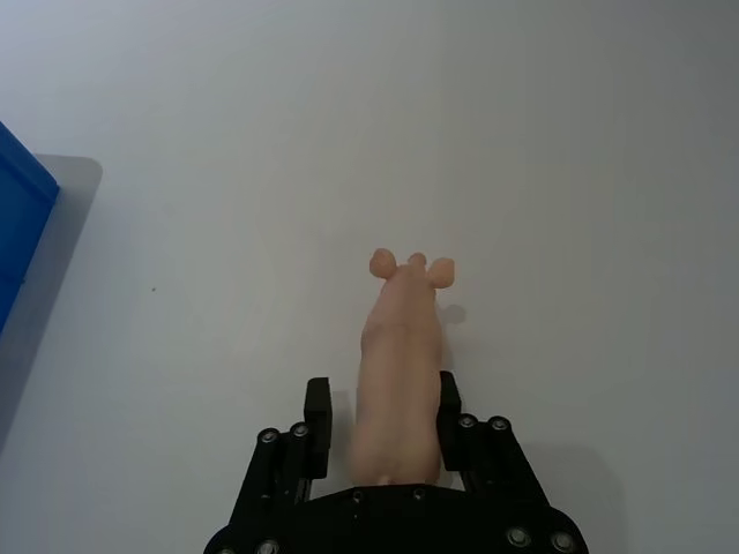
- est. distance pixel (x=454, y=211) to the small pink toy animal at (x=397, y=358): 102 millimetres
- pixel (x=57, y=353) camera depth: 202 millimetres
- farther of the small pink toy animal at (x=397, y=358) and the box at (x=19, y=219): The box
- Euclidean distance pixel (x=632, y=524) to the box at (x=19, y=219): 289 millimetres
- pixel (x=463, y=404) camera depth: 184 millimetres
